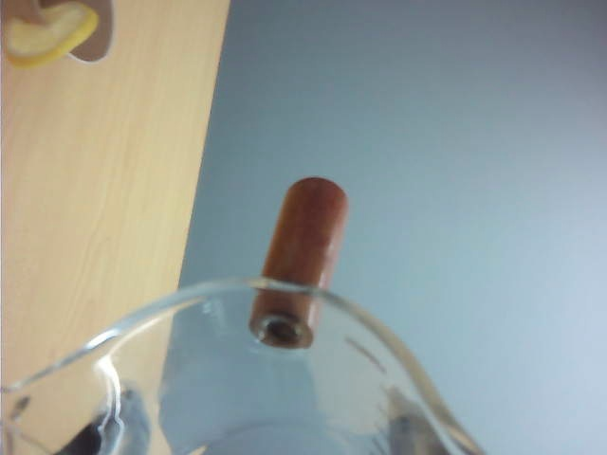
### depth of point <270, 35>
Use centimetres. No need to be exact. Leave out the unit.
84

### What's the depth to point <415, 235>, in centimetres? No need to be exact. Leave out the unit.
82

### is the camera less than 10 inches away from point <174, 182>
no

